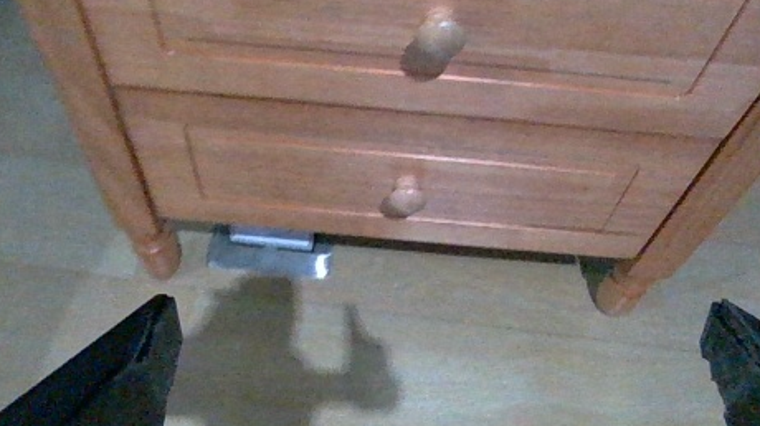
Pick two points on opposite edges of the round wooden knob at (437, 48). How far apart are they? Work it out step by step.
True size ≈ 2.2 cm
Opposite edges: (416, 33), (451, 59)
Apparent size = sqrt((451 - 416)^2 + (59 - 33)^2) = 44 px
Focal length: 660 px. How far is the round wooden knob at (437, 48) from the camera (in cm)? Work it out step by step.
Depth = focal length * true size / apparent size = 660 * 2.2 / 44 = 33.0 cm
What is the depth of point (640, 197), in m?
0.427
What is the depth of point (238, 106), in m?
0.380
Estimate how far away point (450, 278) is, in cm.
61.1
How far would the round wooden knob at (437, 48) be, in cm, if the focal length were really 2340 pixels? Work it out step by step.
Depth = focal length * true size / apparent size = 2340 * 2.2 / 44 = 117.0 cm
